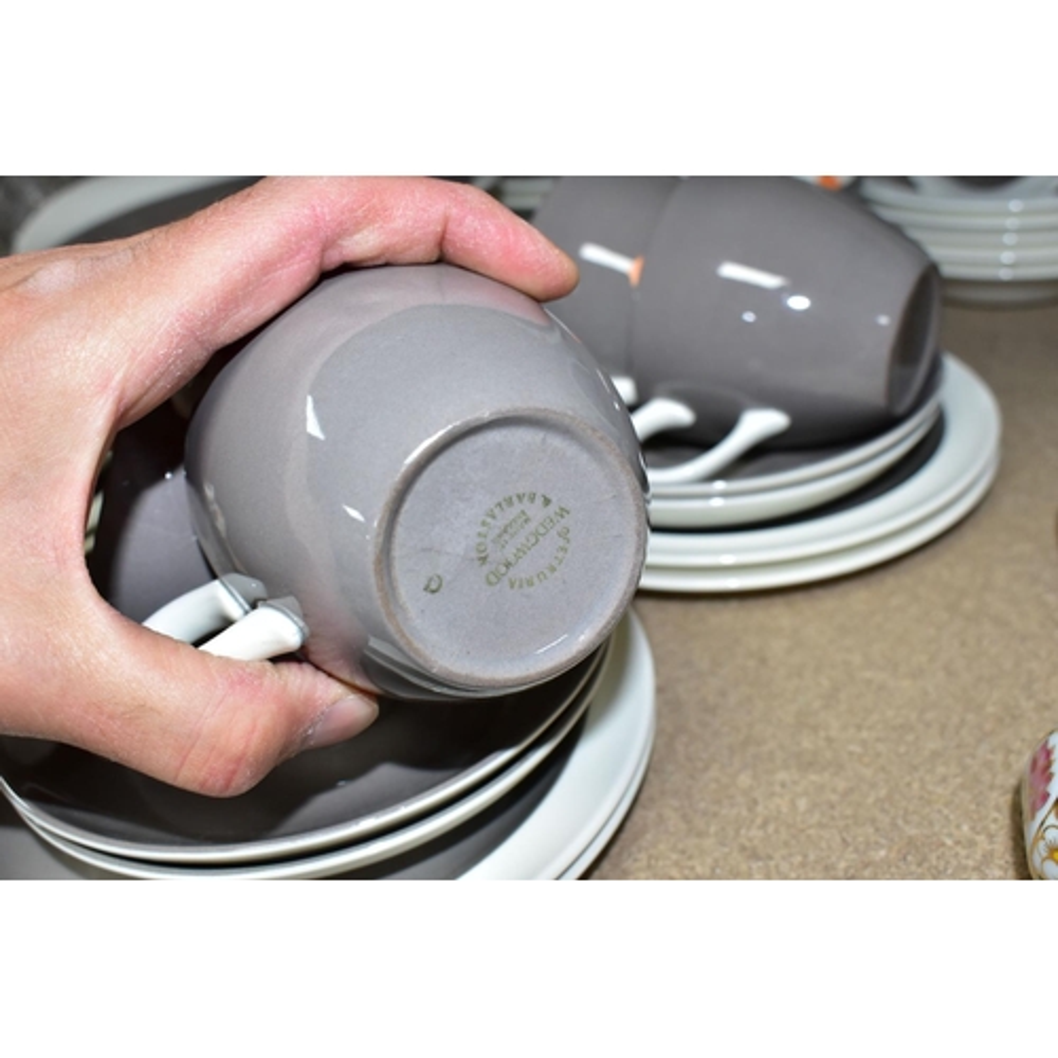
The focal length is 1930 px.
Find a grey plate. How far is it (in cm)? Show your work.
Location: (792, 460)
Edge pixels: (652, 489), (936, 417)
Apparent size = √((936 - 652)² + (489 - 417)²) = 293 px
Real size ≈ 7.3 cm
Distance = focal length × real size / apparent size = 1930 × 7.3 / 293 = 48.1 cm
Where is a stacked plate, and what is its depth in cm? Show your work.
Location: (828, 498)
Edge pixels: (646, 566), (997, 439)
Apparent size = √((997 - 646)² + (566 - 439)²) = 373 px
Real size ≈ 9.1 cm
Distance = focal length × real size / apparent size = 1930 × 9.1 / 373 = 47.1 cm
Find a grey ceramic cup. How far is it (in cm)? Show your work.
Location: (424, 481)
Edge pixels: (225, 371), (627, 599)
Apparent size = √((627 - 225)² + (599 - 371)²) = 462 px
Real size ≈ 8.2 cm
Distance = focal length × real size / apparent size = 1930 × 8.2 / 462 = 34.3 cm
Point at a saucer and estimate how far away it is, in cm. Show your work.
Location: (858, 515)
Edge pixels: (646, 587), (997, 434)
Apparent size = √((997 - 646)² + (587 - 434)²) = 383 px
Real size ≈ 9.4 cm
Distance = focal length × real size / apparent size = 1930 × 9.4 / 383 = 47.4 cm
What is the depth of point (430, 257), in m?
0.369
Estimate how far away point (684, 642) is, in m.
0.461
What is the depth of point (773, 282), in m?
0.472
